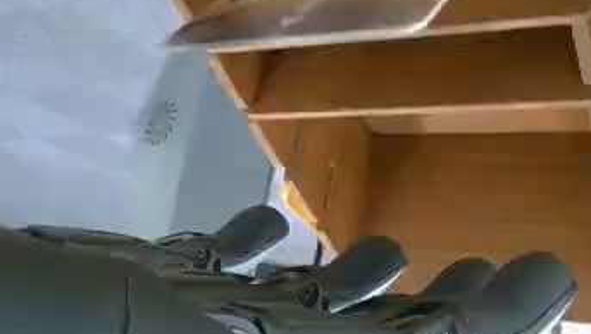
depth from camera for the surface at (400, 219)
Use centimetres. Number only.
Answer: 27
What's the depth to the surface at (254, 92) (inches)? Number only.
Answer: 9
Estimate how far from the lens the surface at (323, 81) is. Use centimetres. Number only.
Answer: 21
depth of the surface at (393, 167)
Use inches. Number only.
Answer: 11
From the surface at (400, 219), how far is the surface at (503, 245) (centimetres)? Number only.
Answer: 4
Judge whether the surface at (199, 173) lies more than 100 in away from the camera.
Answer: No
